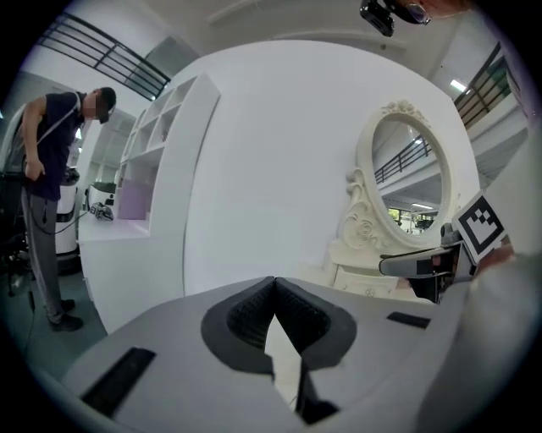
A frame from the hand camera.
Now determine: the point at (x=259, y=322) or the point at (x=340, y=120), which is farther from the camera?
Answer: Farther: the point at (x=340, y=120)
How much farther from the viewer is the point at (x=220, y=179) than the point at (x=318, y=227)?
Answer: By about 17.1 cm.
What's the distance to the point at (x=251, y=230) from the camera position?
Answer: It's roughly 60.0 cm from the lens.
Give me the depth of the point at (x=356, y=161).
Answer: Looks like 47.3 cm.
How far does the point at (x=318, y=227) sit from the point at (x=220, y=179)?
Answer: Close to 57.0 cm.
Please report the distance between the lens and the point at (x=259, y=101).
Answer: The point at (x=259, y=101) sits about 64.9 cm away.
